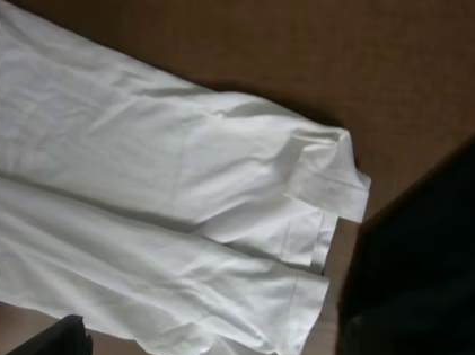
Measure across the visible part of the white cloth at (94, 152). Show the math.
Actual size ~ 24.9 cm
Opposite edges: (39, 309), (128, 57)
Apparent size = sqrt((128 - 39)**2 + (309 - 57)**2) = 267 px
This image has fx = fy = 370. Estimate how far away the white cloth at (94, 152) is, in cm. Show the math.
Distance = focal length * actual size / apparent size = 370 * 24.9 / 267 = 34.5 cm
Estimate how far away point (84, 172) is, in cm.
33.3
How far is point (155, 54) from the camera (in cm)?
31.1
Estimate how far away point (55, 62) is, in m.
0.326
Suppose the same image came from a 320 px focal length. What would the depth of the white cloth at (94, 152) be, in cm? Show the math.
Distance = focal length * actual size / apparent size = 320 * 24.9 / 267 = 29.8 cm
